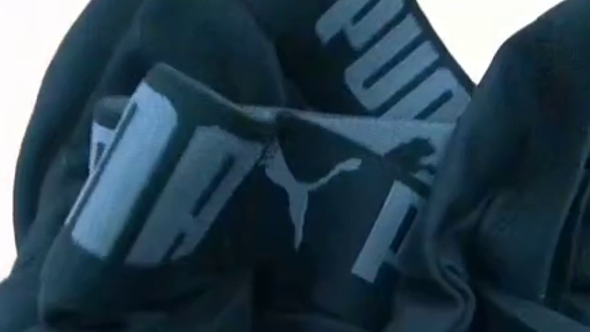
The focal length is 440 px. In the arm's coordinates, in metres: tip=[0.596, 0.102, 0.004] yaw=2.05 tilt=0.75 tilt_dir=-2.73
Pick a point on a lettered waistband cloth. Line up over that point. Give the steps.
Lettered waistband cloth: at (291, 177)
Going straight down, the gripper lands at: (364, 297)
Error right in the image ~ -0.018 m
Error up in the image ~ 0.021 m
Image right, in the arm's axes = (cos(yaw), sin(yaw)) = (cos(2.05), sin(2.05)) = (-0.461, 0.887)
Image up, in the arm's axes = (-sin(yaw), cos(yaw)) = (-0.887, -0.461)
Move = error right * image right + error up * image up = -0.018 * (-0.461, 0.887) + 0.021 * (-0.887, -0.461) = (-0.010, -0.026) m
Goal = tip + move = (0.596, 0.102) + (-0.010, -0.026) = (0.586, 0.076) m
Length of the move = sqrt((-0.010)**2 + (-0.026)**2) = 0.028 m
Lined up to begin with (within 0.02 m)? 0.028 >= 0.02, so no
